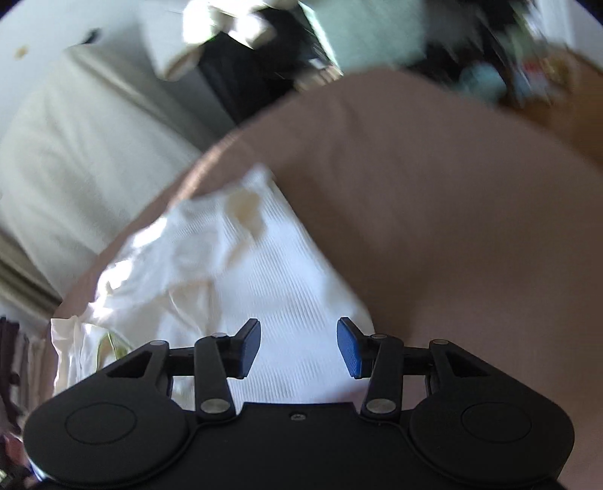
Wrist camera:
Measure the straight-line distance from the bed sheet at (x=452, y=225) to the point at (x=105, y=274). Report lengths in cm.
Answer: 51.7 cm
Estimate the distance that separates the point at (x=230, y=294) and the point at (x=420, y=204). Report lengths in cm.
Answer: 19.6 cm
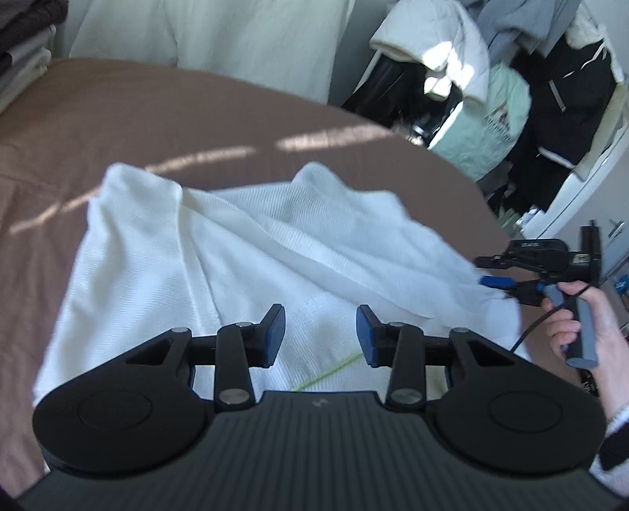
Measure the straight-line distance from the white knit garment at (x=252, y=243) to the point at (x=377, y=330). Report lengths in cm.
Answer: 18.6 cm
Estimate the distance that separates the brown bed at (x=117, y=117) and the point at (x=491, y=265). Report lengths in cm.
Answer: 58.0 cm
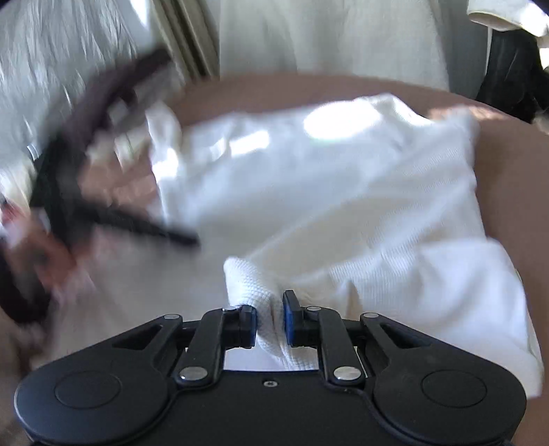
Measure the straight-line distance from the point at (x=162, y=271) to the point at (x=192, y=163). Report lengths in cm.
Answer: 18.5 cm
Estimate the distance that separates the point at (x=425, y=144) and the point at (x=217, y=360). Report lengths in cm.
Answer: 33.5 cm
